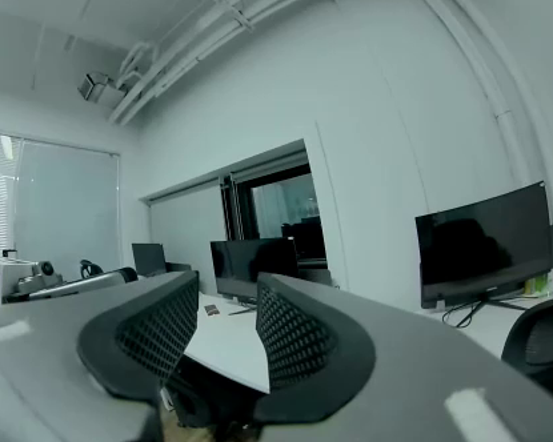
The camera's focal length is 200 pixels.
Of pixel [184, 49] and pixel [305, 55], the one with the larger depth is pixel [184, 49].
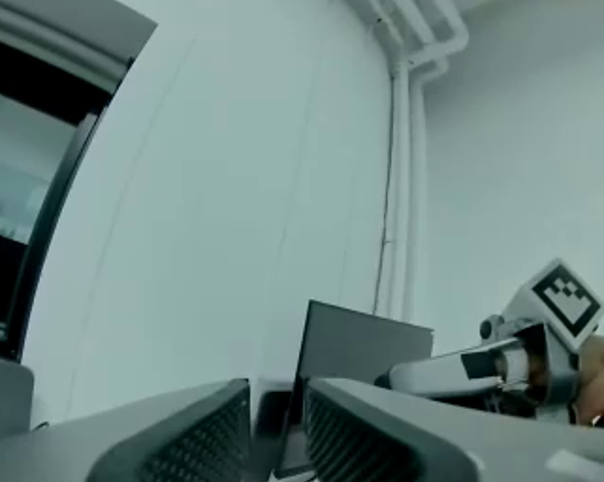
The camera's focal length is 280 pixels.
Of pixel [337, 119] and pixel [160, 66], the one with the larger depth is pixel [337, 119].
